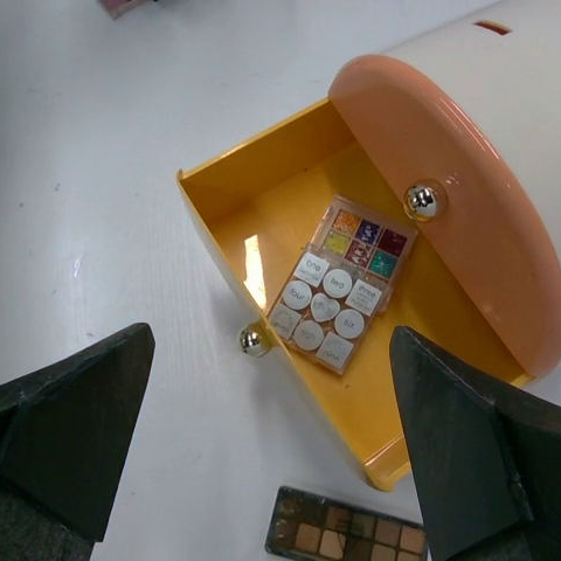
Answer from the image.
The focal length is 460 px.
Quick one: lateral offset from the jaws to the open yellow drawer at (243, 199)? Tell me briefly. Close to 2.9 cm left.
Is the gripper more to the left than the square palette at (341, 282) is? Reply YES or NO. YES.
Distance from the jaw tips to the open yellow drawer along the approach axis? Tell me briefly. About 19.1 cm.
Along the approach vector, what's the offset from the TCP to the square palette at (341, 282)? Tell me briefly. Still 12.0 cm.
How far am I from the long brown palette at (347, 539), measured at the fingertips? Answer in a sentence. Distance is 30.2 cm.
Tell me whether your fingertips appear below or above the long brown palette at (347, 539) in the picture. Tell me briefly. The fingertips appear above the long brown palette at (347, 539) in the picture.
